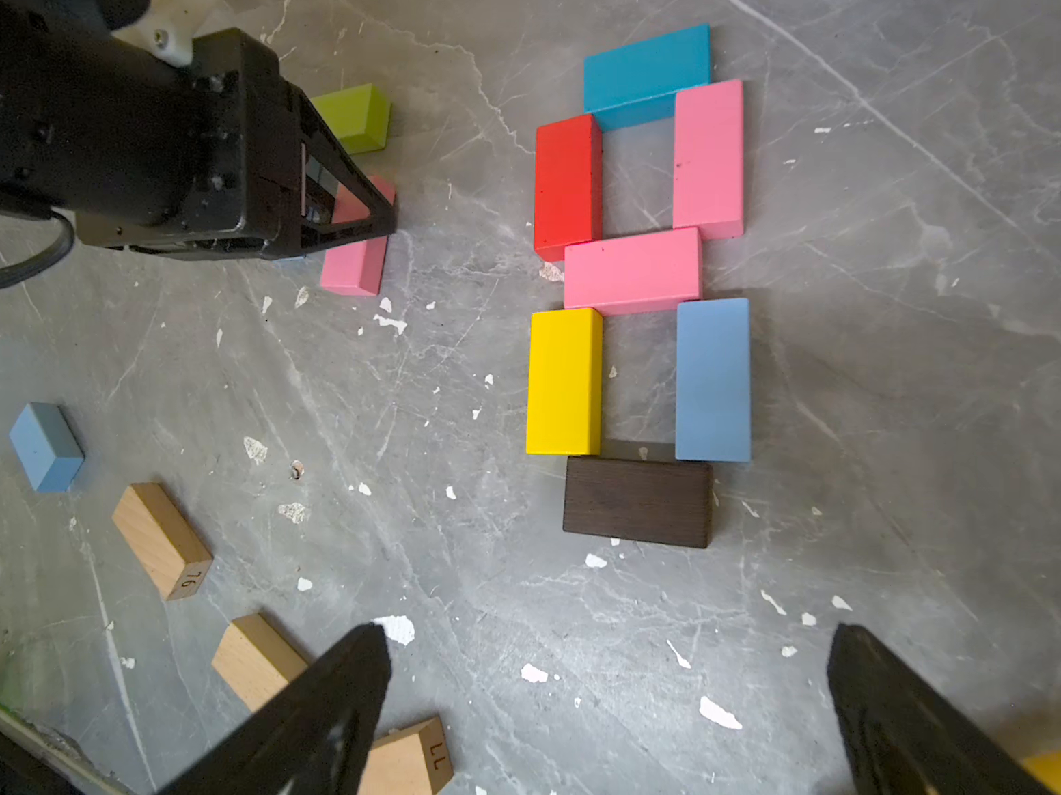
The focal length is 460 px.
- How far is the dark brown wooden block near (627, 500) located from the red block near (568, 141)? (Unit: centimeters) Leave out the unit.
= 15.5
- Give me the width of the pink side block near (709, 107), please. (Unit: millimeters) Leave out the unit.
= 28
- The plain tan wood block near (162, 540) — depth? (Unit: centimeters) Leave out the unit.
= 26.5
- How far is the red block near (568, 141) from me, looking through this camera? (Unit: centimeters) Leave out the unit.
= 21.7
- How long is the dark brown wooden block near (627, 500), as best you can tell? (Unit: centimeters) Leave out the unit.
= 5.8
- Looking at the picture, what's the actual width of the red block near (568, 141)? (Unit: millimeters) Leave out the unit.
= 31
